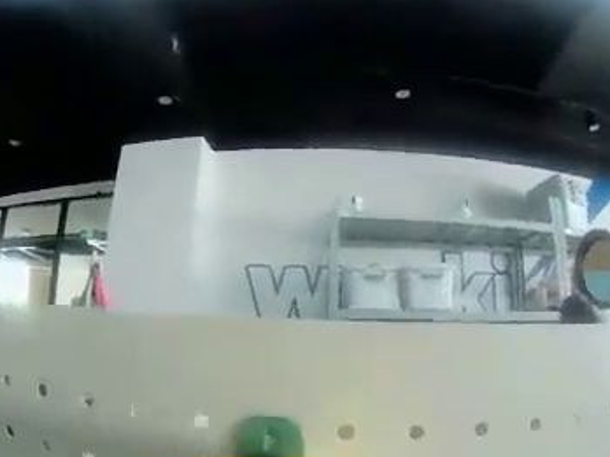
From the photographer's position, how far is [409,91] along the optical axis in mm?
2391

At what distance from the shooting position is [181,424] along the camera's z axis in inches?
4.54

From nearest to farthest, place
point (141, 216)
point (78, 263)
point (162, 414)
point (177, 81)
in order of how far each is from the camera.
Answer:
point (162, 414) < point (177, 81) < point (141, 216) < point (78, 263)

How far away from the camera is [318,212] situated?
2.817 metres

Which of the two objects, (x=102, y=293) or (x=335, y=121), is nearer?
(x=102, y=293)

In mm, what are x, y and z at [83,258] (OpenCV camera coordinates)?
(-2277, 246, 3343)

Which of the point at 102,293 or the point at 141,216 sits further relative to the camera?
the point at 141,216

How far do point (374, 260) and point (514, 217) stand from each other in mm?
1278

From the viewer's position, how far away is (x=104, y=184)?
3430mm

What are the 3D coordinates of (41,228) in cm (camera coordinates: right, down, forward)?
(-298.6, -11.0, 347.9)

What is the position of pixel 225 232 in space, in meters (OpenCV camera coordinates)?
(-0.608, 0.022, 2.811)

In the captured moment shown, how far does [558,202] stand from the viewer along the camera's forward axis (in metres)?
2.120

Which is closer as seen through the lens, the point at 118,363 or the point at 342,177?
the point at 118,363

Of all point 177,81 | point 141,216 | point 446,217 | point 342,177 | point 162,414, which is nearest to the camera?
point 162,414

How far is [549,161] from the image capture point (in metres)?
2.814

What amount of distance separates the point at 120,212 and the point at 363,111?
2.002m

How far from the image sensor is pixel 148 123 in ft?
8.825

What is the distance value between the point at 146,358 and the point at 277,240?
265.1 centimetres

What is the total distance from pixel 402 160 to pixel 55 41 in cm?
266.9

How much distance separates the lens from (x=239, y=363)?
121mm

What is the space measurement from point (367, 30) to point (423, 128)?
1008mm

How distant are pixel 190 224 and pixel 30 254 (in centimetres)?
242.0

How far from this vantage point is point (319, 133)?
2.881 metres
